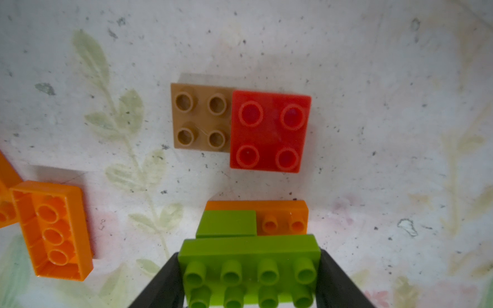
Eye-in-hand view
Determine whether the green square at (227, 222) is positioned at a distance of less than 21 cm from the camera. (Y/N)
Y.
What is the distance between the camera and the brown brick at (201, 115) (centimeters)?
9.5 cm.
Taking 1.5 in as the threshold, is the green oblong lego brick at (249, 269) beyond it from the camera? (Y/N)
Y.
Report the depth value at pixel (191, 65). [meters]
0.097 m.
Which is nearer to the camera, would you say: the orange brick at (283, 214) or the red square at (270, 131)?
The red square.
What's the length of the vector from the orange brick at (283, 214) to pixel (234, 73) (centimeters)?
8.0 cm.
